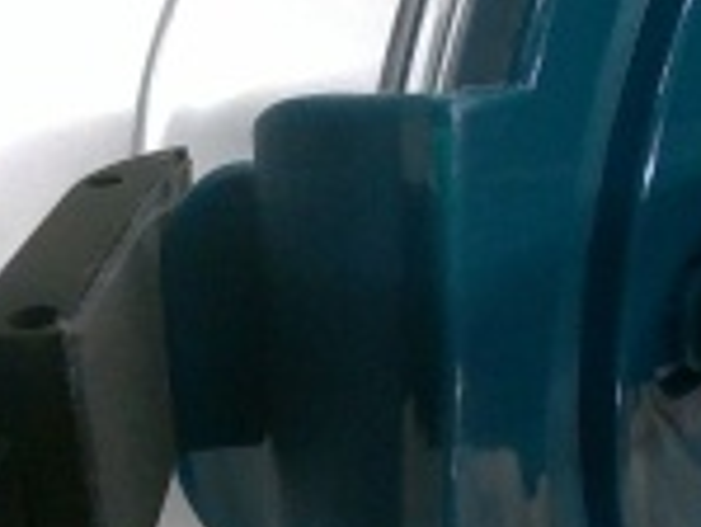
- distance camera the point at [585, 327]
Round it.
- approximately 9 cm
- Tell me the distance between the camera and the point at [651, 407]. Round it.
- approximately 10 cm
- Give the depth of the point at [129, 312] relative to the camera. Round it.
- approximately 9 cm
- For the point at [35, 134] and the point at [242, 265], which is farther from the camera?
- the point at [35, 134]
- From where the camera is, is the point at [411, 209] the more distant one compared to the point at [138, 148]?
- nope
